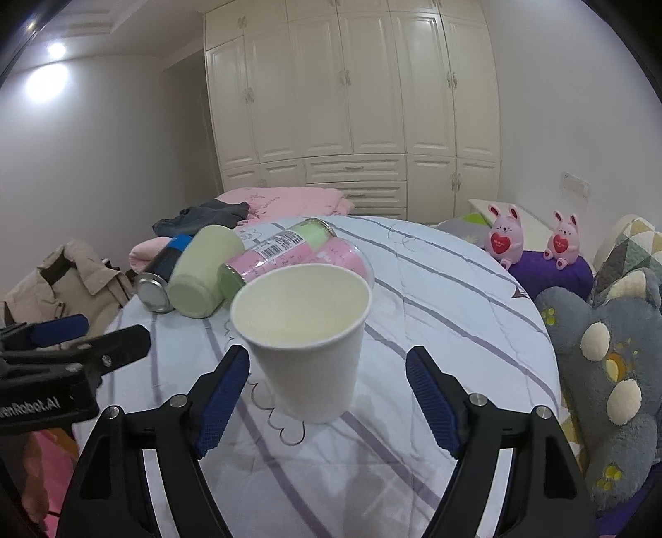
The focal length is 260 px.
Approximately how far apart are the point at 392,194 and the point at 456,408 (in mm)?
2000

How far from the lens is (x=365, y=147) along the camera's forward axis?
1712 millimetres

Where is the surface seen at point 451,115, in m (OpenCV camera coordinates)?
(0.926, -1.247, 1.417)

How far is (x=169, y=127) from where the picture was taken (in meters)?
2.159

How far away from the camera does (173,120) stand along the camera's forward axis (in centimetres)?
218.2

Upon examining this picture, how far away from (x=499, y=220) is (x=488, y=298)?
1.413ft

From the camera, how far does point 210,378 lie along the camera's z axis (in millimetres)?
83

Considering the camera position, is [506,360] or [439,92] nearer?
[506,360]

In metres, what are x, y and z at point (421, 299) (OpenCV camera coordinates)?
(0.099, 0.016, 0.254)

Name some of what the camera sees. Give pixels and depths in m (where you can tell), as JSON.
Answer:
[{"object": "paper cup", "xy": [306, 335]}, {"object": "round table", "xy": [455, 298], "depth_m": 0.245}]

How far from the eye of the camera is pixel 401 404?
0.156 meters

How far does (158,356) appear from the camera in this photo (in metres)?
0.209

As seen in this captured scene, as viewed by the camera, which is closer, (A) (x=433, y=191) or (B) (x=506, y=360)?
(B) (x=506, y=360)

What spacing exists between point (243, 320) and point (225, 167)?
7.622ft

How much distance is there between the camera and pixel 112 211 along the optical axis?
1662mm

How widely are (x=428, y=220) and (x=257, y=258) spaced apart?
1956mm

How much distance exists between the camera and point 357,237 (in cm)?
40.0

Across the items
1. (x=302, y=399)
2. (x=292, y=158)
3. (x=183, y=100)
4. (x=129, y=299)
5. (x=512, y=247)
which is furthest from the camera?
(x=183, y=100)
